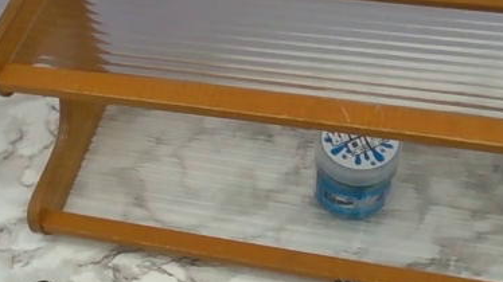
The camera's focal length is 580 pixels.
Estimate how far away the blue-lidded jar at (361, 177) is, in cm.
44.1
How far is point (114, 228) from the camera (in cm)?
49.6
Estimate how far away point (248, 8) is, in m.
0.43
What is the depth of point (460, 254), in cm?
48.1
